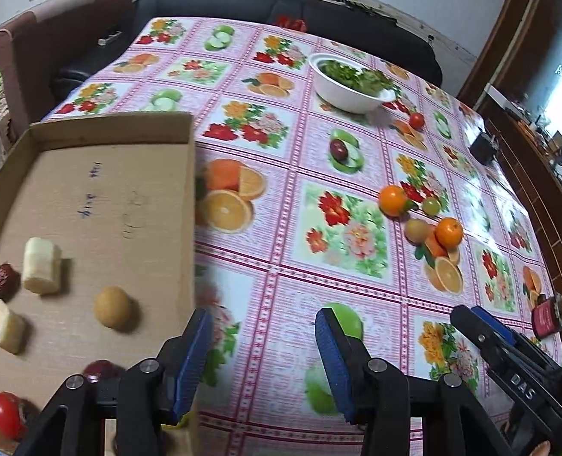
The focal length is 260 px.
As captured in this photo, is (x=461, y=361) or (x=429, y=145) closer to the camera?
(x=461, y=361)

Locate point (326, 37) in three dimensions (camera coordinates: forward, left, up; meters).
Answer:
(1.108, -0.253, 1.002)

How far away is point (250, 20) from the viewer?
3.566ft

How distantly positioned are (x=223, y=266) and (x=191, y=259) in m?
0.05

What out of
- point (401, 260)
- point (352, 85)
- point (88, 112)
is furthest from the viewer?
point (352, 85)

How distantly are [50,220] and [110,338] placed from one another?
0.13 m

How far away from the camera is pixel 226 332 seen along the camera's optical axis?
0.554 ft

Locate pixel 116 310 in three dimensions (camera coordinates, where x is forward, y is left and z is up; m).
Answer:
(0.133, 0.100, -0.049)

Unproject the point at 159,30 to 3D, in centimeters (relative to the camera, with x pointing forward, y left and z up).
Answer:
(38.8, 23.6, 41.5)

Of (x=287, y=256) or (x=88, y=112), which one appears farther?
(x=88, y=112)

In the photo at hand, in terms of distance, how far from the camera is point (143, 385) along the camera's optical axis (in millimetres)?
61

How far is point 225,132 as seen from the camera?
290mm

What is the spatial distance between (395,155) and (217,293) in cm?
30.8

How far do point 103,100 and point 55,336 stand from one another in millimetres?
324

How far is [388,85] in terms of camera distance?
1.210ft

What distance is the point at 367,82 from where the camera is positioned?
356 mm

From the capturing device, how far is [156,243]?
0.615 feet

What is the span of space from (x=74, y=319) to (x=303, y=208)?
215mm

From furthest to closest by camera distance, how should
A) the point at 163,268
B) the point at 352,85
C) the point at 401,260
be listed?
the point at 352,85, the point at 401,260, the point at 163,268

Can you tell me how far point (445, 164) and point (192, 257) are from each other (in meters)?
0.42

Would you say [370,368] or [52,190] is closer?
[370,368]

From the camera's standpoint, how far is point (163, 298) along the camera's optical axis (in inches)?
6.51

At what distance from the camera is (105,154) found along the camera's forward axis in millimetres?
226
